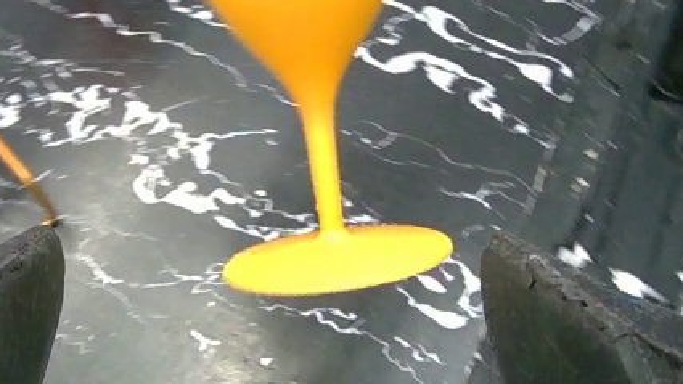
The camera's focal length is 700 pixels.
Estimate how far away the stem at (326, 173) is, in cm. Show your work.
True size ≈ 4.1 cm
Opposite edges: (316, 104), (335, 233)
Apparent size = sqrt((335 - 316)^2 + (233 - 104)^2) = 130 px
Distance from the camera = focal length * true size / apparent size = 700 * 4.1 / 130 = 22.1 cm
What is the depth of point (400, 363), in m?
0.362
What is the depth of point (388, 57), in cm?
45.9
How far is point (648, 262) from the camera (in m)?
0.389
